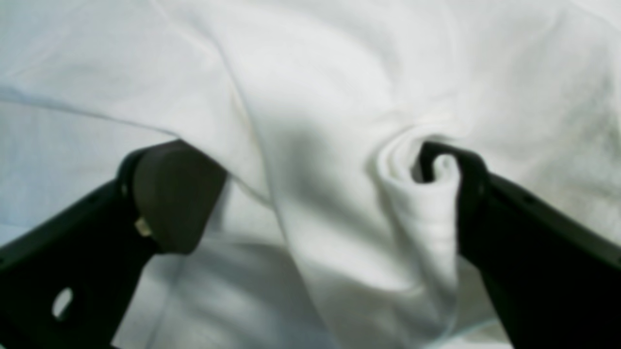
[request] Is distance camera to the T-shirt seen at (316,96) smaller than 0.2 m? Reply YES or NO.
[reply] YES
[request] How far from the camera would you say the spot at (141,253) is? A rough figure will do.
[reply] Depth: 0.07 m.
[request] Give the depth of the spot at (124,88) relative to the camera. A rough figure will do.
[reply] Roughly 0.14 m.
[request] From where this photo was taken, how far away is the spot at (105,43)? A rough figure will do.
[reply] Looks like 0.14 m.
